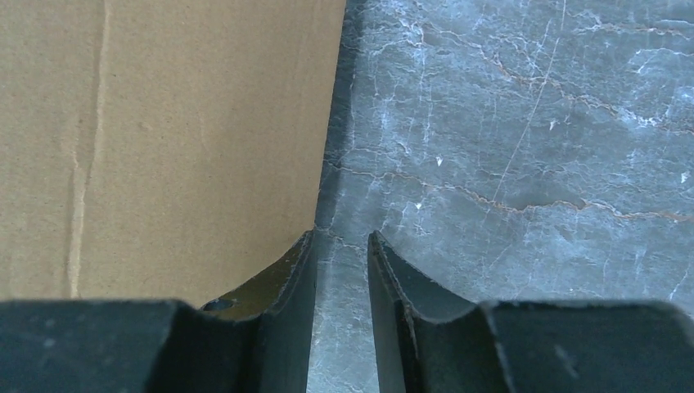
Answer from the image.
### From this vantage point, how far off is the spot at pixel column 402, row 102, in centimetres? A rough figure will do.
17 centimetres

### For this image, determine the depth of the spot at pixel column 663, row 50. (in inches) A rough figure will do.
7 inches

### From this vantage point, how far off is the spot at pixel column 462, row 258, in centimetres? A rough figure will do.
18 centimetres

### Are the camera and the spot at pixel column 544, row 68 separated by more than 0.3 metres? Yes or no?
no

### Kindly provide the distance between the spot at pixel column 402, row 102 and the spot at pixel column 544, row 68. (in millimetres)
70 millimetres

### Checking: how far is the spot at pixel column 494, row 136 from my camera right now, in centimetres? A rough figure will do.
17 centimetres

